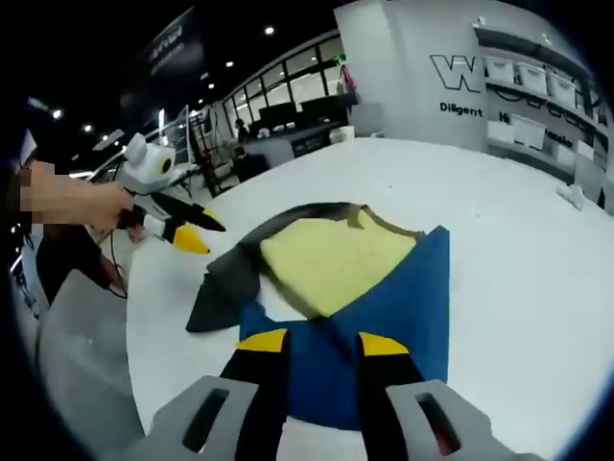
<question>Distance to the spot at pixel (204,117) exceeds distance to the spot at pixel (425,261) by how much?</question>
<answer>roughly 2095 millimetres</answer>
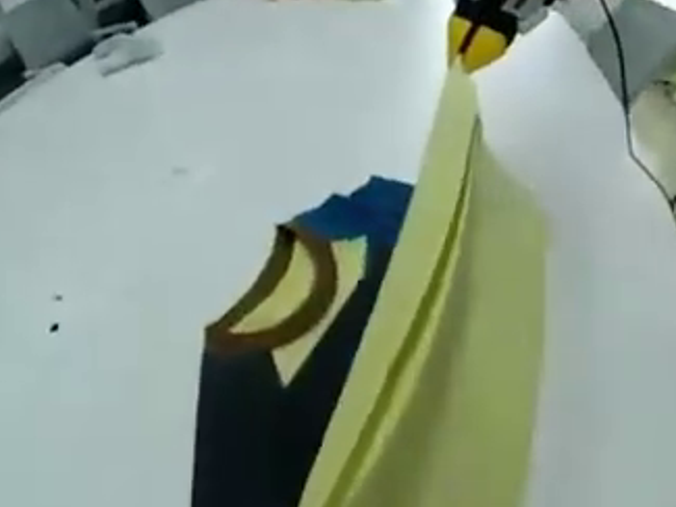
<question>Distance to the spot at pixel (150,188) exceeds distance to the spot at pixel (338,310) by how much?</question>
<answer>roughly 122 millimetres</answer>
